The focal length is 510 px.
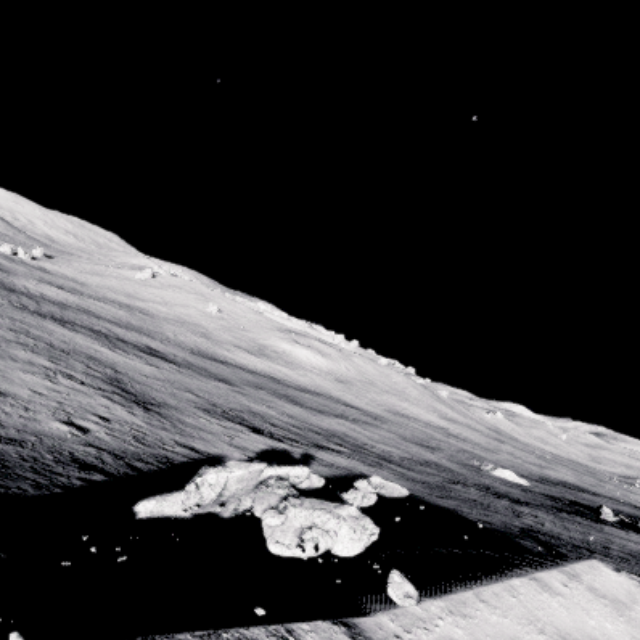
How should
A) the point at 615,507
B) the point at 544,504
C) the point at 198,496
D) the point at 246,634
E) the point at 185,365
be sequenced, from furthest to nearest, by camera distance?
1. the point at 615,507
2. the point at 185,365
3. the point at 544,504
4. the point at 198,496
5. the point at 246,634

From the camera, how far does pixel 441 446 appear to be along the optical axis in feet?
244

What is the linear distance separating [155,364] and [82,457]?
103 ft

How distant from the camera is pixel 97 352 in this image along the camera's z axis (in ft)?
147

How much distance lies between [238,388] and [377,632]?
51721mm

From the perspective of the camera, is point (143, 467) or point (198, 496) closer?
point (198, 496)

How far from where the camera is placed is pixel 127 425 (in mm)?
27224

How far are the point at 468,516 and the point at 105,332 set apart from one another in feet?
150

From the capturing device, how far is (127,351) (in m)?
51.8

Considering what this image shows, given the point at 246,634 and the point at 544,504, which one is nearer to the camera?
the point at 246,634

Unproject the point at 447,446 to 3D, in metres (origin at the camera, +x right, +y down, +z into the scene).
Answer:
(19.50, 19.89, 77.73)

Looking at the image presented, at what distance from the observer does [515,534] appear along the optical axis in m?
28.9

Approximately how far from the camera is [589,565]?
348 inches

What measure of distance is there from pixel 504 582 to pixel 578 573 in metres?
2.21

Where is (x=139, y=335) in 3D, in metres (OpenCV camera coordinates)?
(-24.13, 2.54, 68.08)

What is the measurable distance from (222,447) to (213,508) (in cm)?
2250

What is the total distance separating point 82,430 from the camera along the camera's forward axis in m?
23.7

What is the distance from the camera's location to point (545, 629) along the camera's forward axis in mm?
6469

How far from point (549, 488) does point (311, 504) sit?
71860 mm

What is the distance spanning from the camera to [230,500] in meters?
8.01

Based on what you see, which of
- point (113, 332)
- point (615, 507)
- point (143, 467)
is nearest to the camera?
point (143, 467)

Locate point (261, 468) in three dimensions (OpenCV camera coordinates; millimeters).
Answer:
(-915, 2353, 7770)

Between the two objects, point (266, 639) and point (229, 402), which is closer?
point (266, 639)
